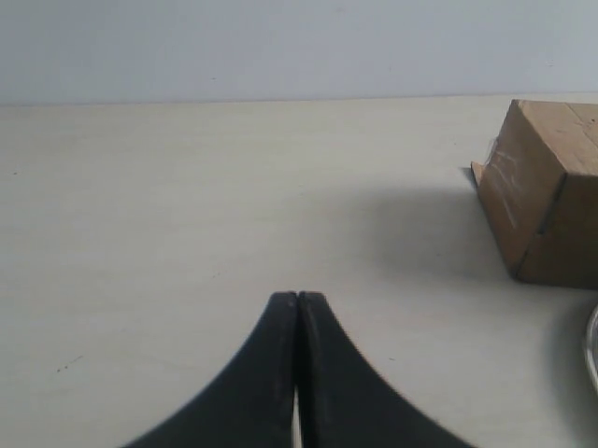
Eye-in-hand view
Input: So how far away from us is the point at <141, 268> in this picture? No need to be exact.
Output: ~39cm
Input: The point at <418, 414> or the point at <574, 424>: which one is farther away from the camera?
Output: The point at <574, 424>
Input: Give me the depth of the point at <463, 427>. No need to be exact.
Output: ~28cm
Input: What's the front-to-back distance from the point at <74, 426> to the point at <359, 205>, relative to the camera? No need to be exact.
Output: ~19cm
